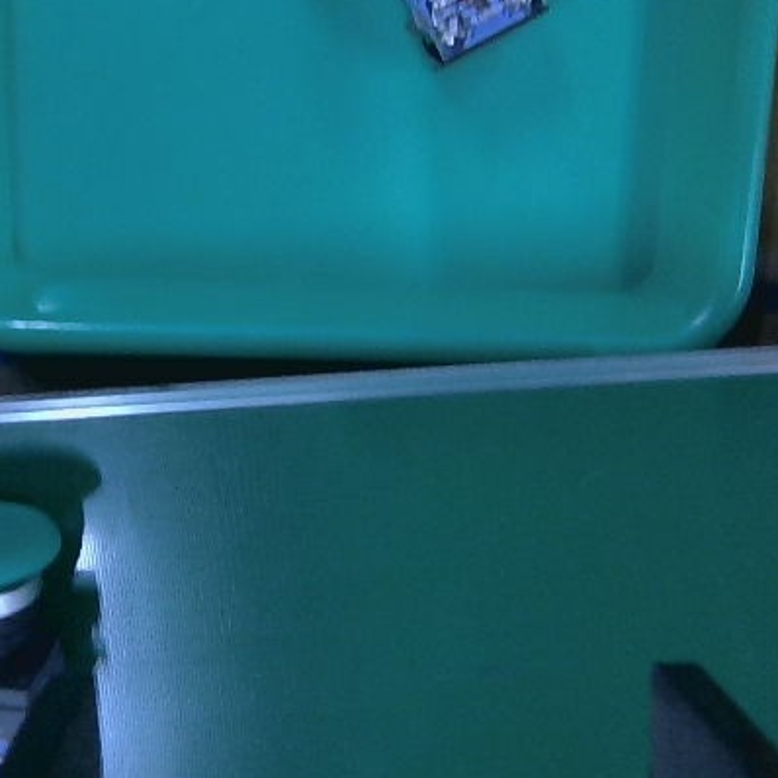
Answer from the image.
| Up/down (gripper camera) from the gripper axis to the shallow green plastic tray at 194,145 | up |
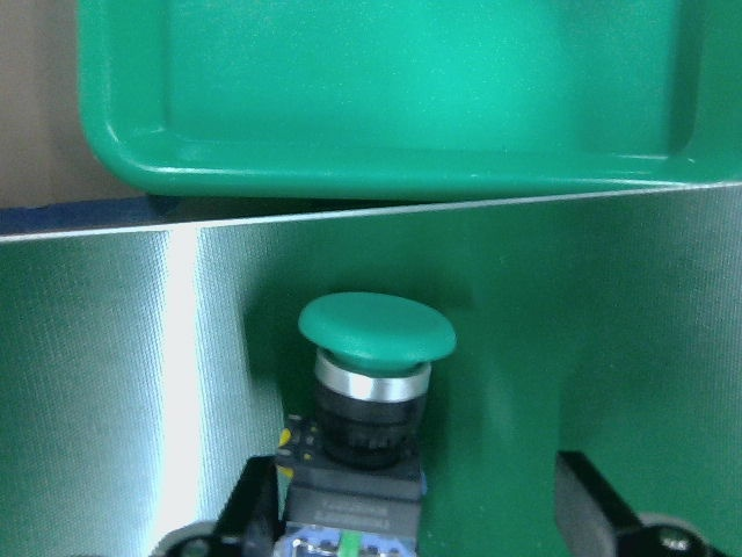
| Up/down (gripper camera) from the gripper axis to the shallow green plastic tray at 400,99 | up |
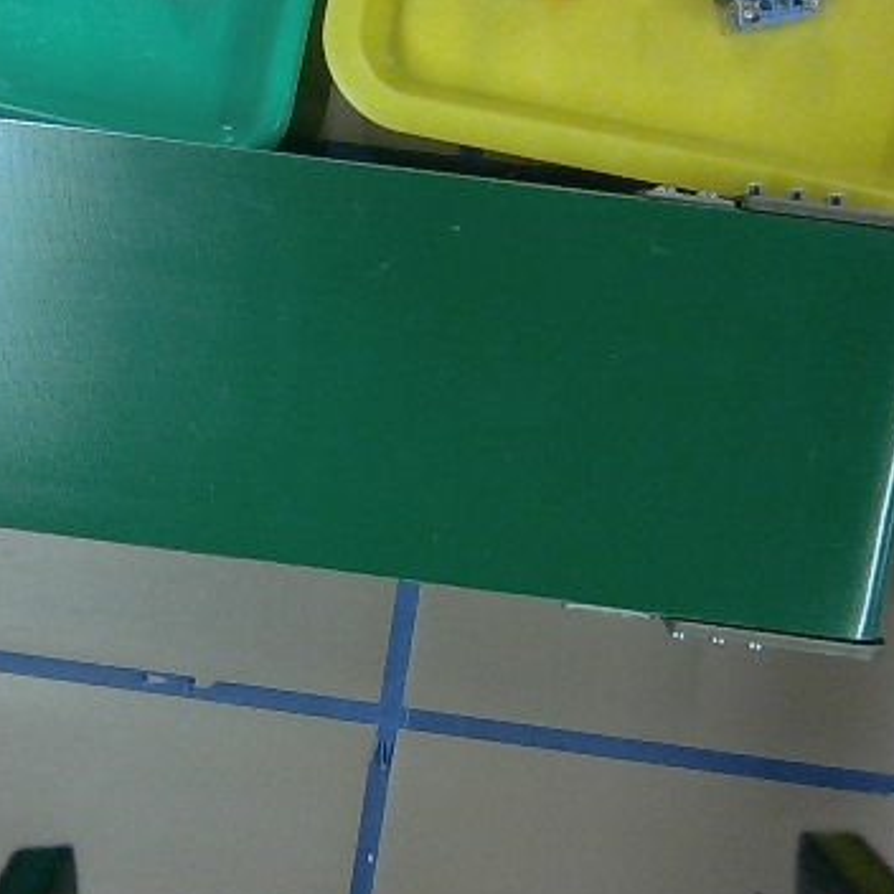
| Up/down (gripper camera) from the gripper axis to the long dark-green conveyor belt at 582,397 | up |
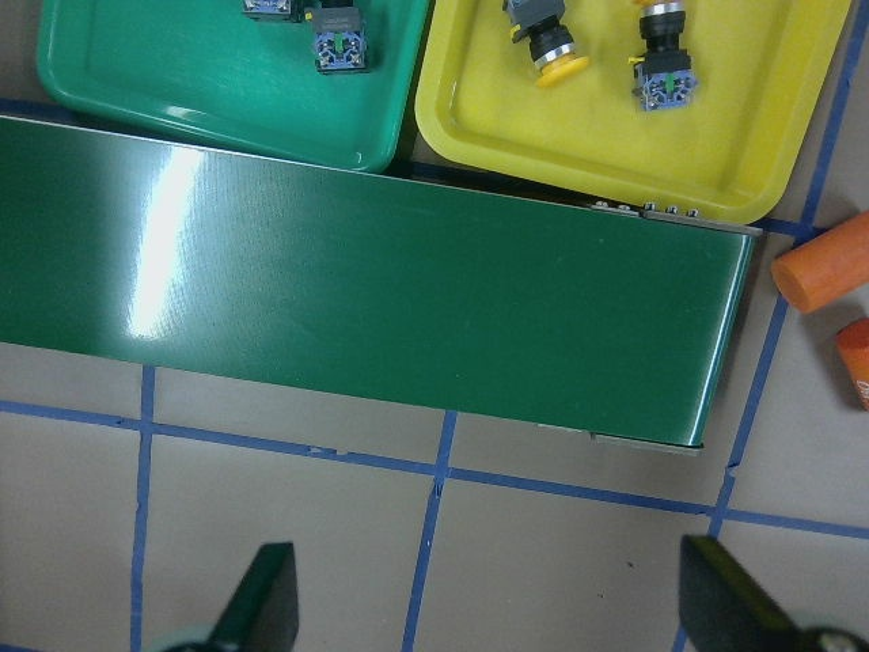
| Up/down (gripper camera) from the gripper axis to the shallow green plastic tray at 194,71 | up |
